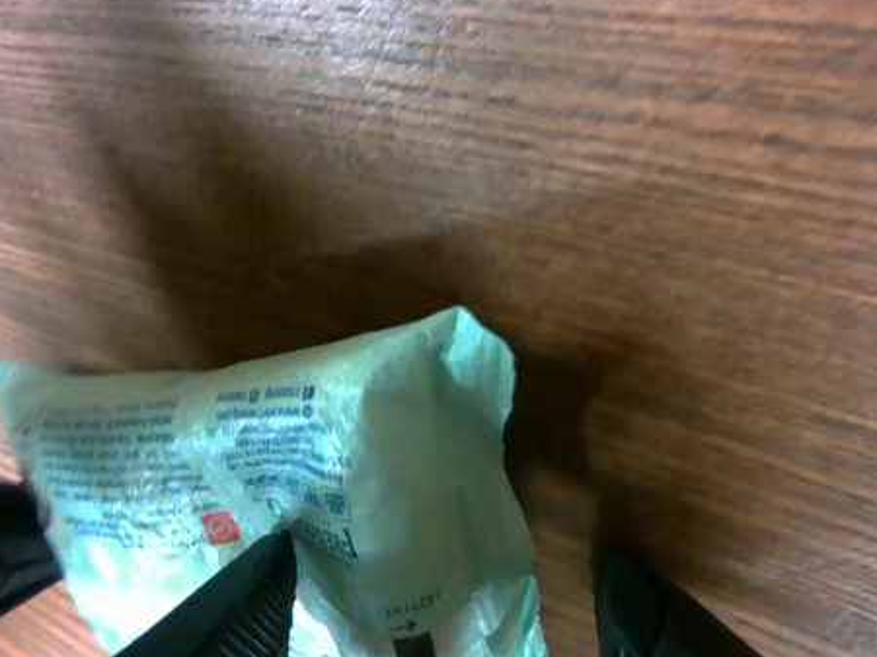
What lateral correction lines the TCP up with the mint packet at (328, 441)? Use cm. Answer in JSON. Positive means right. -> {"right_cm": -1.4}
In the picture from the camera on the wrist, what's the up/down difference between the mint packet at (328, 441) and the gripper's direction line? Use cm. Answer in JSON. Use signs: + is up. -> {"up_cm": 2.7}
